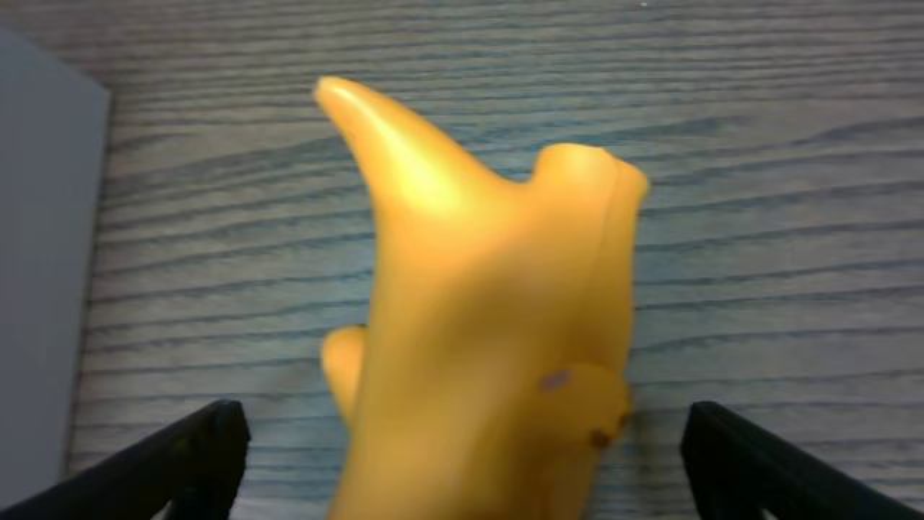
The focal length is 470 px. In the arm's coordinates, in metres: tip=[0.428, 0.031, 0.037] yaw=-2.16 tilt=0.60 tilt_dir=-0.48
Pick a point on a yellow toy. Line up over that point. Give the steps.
Yellow toy: pixel (480, 387)
Going straight down, the gripper lands at: (456, 429)
Gap right in the image: about 0.006 m
Gap up in the image: about 0.010 m
Image right, in the arm's axes = (cos(yaw), sin(yaw)) = (cos(-2.16), sin(-2.16)) = (-0.556, -0.831)
Image up, in the arm's axes = (-sin(yaw), cos(yaw)) = (0.831, -0.556)
Move = gap right * image right + gap up * image up = 0.006 * (-0.556, -0.831) + 0.010 * (0.831, -0.556) = (0.005, -0.011) m
New position = tip + move = (0.428, 0.031) + (0.005, -0.011) = (0.433, 0.020) m
Distance to move = sqrt(0.005^2 + (-0.011)^2) = 0.012 m
Lined up to begin with (within 0.02 m)? 0.012 < 0.02, so yes
